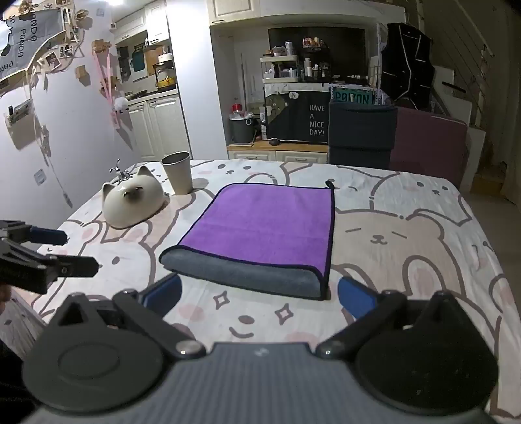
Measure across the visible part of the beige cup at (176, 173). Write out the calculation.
Real size ≈ 6.6 cm
Edge pixels: (166, 174), (191, 172)
Size in the image = √((191 − 166)² + (174 − 172)²) = 25 px
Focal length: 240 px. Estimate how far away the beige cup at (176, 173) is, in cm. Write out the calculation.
Depth = focal length × real size / size in the image = 240 × 6.6 / 25 = 63.4 cm
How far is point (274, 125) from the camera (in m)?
2.196
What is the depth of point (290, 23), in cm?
172.7
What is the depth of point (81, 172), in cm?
92.5
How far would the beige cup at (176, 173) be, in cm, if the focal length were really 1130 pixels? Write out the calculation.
Depth = focal length × real size / size in the image = 1130 × 6.6 / 25 = 298.3 cm
